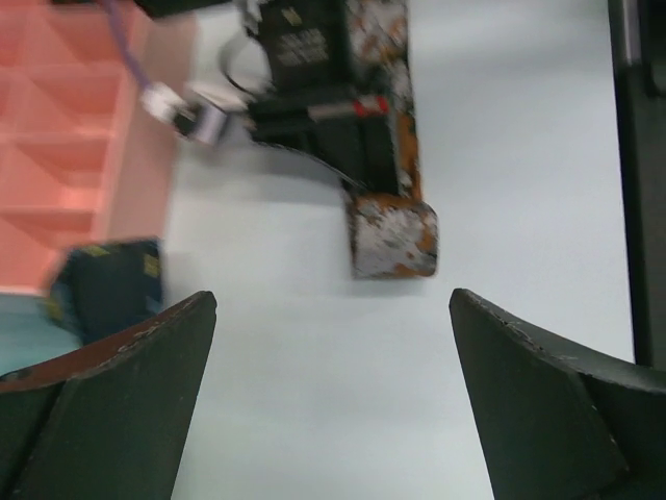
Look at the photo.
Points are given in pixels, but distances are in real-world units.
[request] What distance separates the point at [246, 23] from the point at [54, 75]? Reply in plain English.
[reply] 0.205 m or so.
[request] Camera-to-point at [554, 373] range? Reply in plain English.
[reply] About 0.081 m.
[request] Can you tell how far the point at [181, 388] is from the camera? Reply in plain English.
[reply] Maybe 0.118 m.
